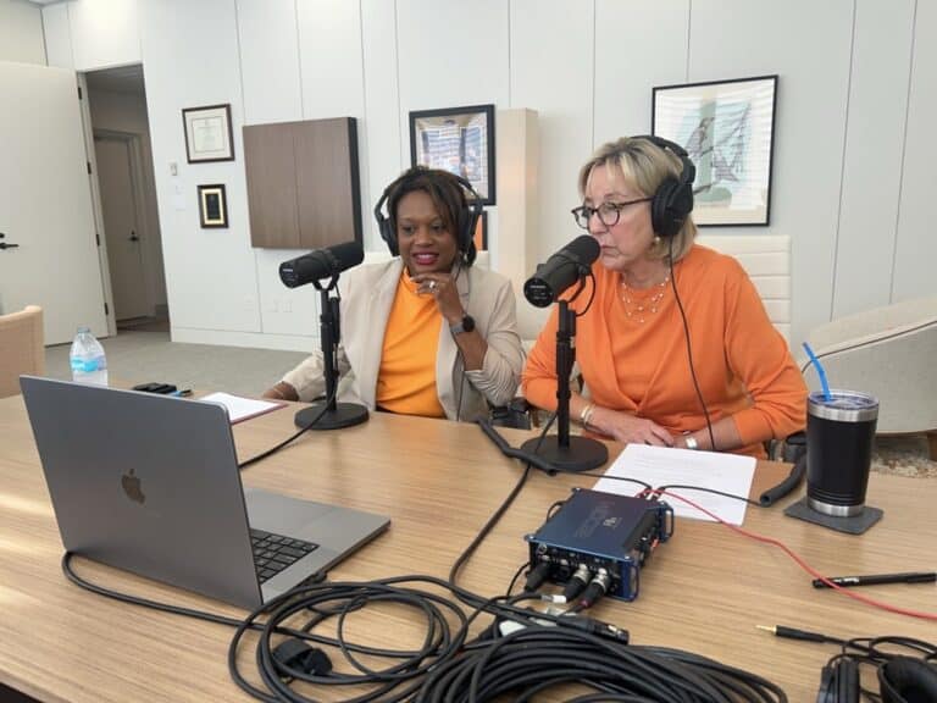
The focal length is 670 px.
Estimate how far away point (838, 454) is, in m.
0.890
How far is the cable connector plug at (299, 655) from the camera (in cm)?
64.7
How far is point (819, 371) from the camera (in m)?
0.897
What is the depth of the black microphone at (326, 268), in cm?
139.6
